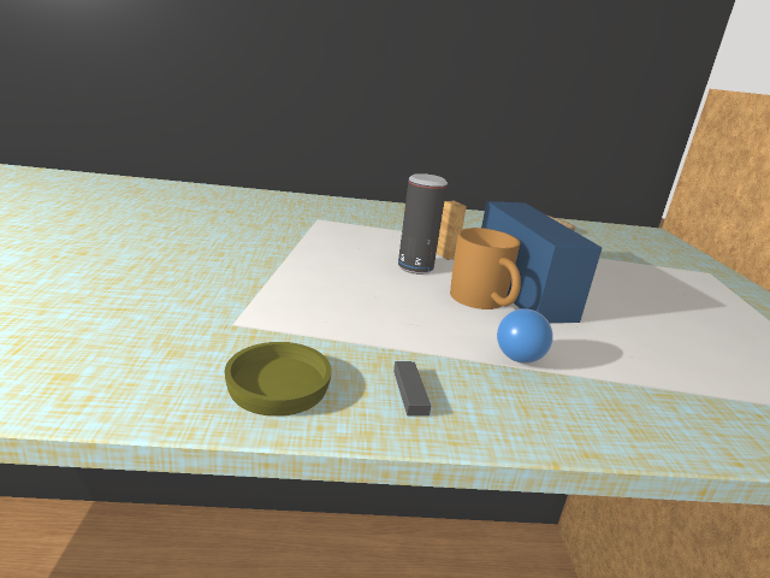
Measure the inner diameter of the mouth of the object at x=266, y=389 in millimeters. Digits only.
83
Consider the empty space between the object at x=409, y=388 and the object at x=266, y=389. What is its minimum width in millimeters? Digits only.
64
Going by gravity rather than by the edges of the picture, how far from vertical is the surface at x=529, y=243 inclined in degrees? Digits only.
0
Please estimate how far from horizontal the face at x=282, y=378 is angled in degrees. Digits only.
0
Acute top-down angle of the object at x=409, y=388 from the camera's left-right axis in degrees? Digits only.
81
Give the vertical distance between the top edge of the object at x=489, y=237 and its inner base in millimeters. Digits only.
81
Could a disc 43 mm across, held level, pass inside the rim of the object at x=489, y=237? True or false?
true
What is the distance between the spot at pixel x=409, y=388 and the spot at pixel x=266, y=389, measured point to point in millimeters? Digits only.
126
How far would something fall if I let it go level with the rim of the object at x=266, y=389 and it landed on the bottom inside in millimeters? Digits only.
14
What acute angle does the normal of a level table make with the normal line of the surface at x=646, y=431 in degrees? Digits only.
0
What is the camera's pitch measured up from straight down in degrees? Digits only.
66
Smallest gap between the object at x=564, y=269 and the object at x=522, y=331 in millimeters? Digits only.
68
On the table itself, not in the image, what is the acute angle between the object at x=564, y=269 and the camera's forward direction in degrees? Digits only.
17
